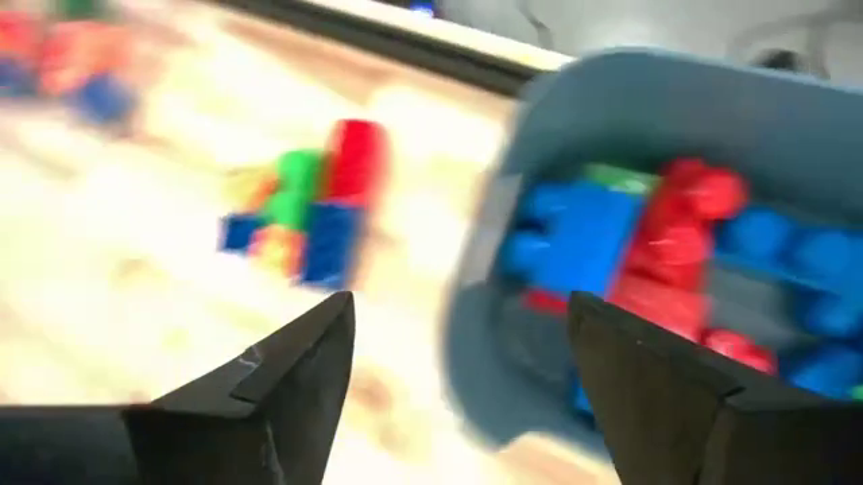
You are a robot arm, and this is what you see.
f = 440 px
What's the red block at (360, 140)'s width, in cm? Answer: 3.8 cm
So how far away from us is the red block at (360, 140) in this picture, in cm? Answer: 32.1 cm
What size is the red block at (360, 140) along its longest edge, in cm? Answer: 6.2 cm
